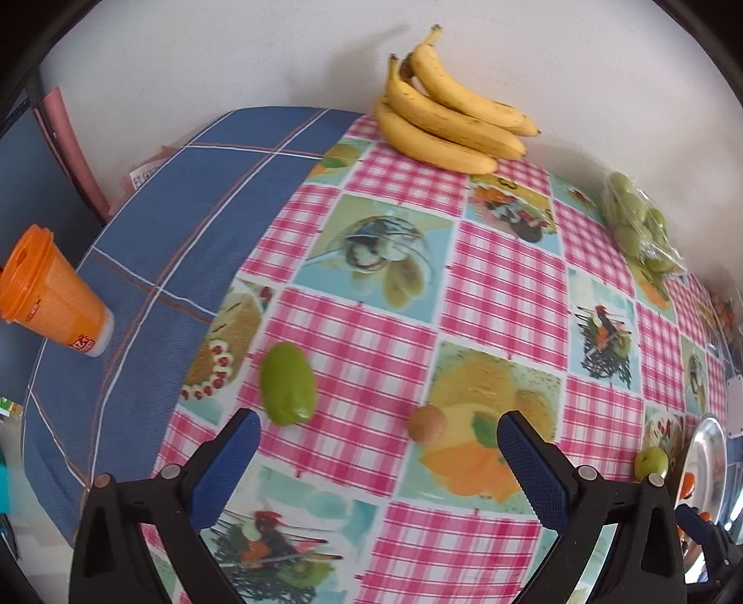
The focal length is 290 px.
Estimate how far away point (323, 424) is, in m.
0.183
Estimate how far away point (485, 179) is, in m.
0.308
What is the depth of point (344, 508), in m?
0.160
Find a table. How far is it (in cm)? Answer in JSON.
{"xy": [502, 279], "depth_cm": 24.1}
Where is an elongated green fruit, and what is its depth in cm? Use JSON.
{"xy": [288, 384], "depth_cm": 16.3}
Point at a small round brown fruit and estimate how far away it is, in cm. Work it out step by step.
Pixel: (426, 422)
Edge pixels: (408, 434), (442, 412)
Size in the image = √((442 − 408)² + (434 − 412)²) = 40 px
Actual size ≈ 2.5 cm
Distance from the camera = focal length × actual size ÷ size in the image = 290 × 2.5 ÷ 40 = 18.1 cm
